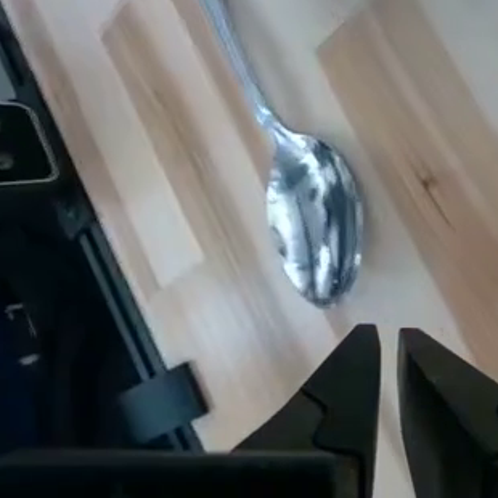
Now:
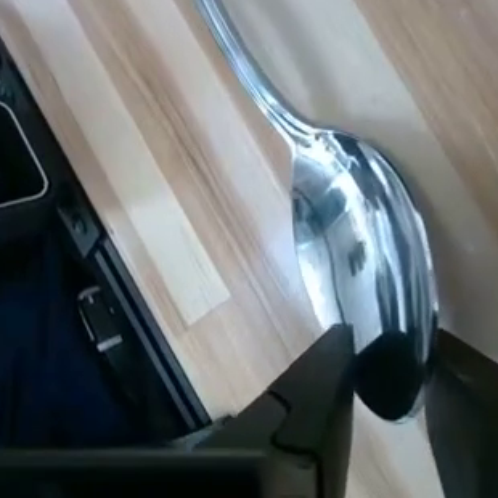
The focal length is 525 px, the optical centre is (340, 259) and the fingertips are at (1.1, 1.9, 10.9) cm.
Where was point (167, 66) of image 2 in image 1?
[180, 90]
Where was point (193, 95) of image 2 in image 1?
[199, 113]
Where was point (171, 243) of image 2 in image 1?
[159, 224]
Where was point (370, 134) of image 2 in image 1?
[329, 141]
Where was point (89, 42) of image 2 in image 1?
[113, 64]
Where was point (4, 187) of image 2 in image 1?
[21, 170]
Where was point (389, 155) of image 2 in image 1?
[342, 155]
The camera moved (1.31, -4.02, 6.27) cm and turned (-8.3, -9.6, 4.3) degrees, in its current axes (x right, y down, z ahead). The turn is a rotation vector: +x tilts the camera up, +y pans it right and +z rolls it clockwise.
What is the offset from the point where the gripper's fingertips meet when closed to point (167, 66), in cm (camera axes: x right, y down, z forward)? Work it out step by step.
Match in image 1: (180, 90)
Lens distortion: small
Without the rotation = (180, 90) rotated by (8.3, 9.6, -4.3) degrees = (251, 20)
Shift in x = 251 − 167 = 84 px
Pixels from centre = 251 − 340 = -89 px
Depth = (focal length × move right − pixels from centre × move ahead) / shift = (525 × 1.31 − (-89) × 6.27) / 84 = (687.75 − (-558.03)) / 84 = 1245.78 / 84 = 14.8 cm
Right of the camera = (x − centre x) × depth / focal length = (167 − 340) × 14.8 / 525 = -4.9 cm
Down from the camera = (y − centre y) × depth / focal length = (66 − 259) × 14.8 / 525 = -5.4 cm
From the fingertips = (right, down, depth) − fingertips = (-4.9, -5.4, 14.8) − (1.1, 1.9, 10.9) = (-6.0, -7.3, 3.9) cm
Between the fingers? no
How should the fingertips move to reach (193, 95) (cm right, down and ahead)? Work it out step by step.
Match in image 1: (199, 113)
Lens distortion: small
Without the rotation = (199, 113) rotated by (8.3, 9.6, -4.3) degrees = (272, 41)
Shift in x = 272 − 193 = 79 px
Pixels from centre = 272 − 340 = -68 px
Depth = (focal length × move right − pixels from centre × move ahead) / shift = (525 × 1.31 − (-68) × 6.27) / 79 = (687.75 − (-426.36)) / 79 = 1114.11 / 79 = 14.1 cm
Right of the camera = (x − centre x) × depth / focal length = (193 − 340) × 14.1 / 525 = -3.9 cm
Down from the camera = (y − centre y) × depth / focal length = (95 − 259) × 14.1 / 525 = -4.4 cm
From the fingertips = (right, down, depth) − fingertips = (-3.9, -4.4, 14.1) − (1.1, 1.9, 10.9) = (-5.0, -6.3, 3.2) cm
Between the fingers? no
